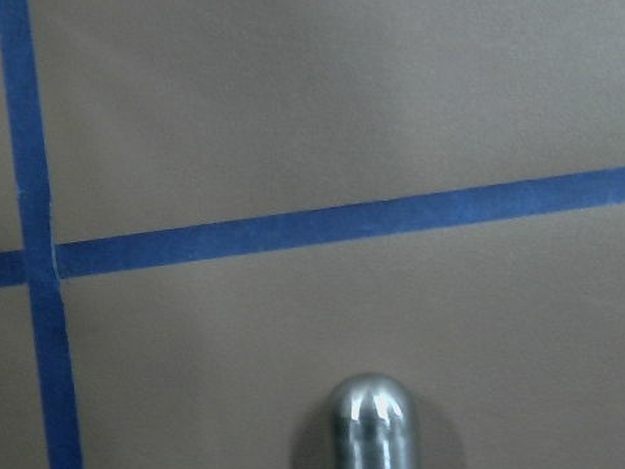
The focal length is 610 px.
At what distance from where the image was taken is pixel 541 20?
165mm

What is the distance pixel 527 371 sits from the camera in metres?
0.16

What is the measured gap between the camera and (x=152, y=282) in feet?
0.57

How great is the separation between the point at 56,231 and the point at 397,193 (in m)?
0.10

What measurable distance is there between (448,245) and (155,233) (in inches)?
3.23

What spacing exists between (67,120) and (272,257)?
71 mm

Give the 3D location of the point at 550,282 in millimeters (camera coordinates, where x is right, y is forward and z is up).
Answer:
(65, 163, -13)

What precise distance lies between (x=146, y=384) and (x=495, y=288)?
0.10 metres

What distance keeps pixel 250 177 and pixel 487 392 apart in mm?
88

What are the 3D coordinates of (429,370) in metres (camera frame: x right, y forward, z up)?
(0.032, 0.165, -0.037)

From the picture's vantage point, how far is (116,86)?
176 millimetres

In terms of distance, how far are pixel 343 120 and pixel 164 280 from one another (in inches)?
2.65

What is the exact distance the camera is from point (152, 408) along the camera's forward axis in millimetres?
172

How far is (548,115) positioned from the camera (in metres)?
0.16

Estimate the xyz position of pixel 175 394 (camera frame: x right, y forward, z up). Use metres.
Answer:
(-0.038, 0.171, -0.045)

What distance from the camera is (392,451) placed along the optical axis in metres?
0.16

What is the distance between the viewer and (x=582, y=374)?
16.1 centimetres

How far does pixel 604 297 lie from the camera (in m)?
0.16
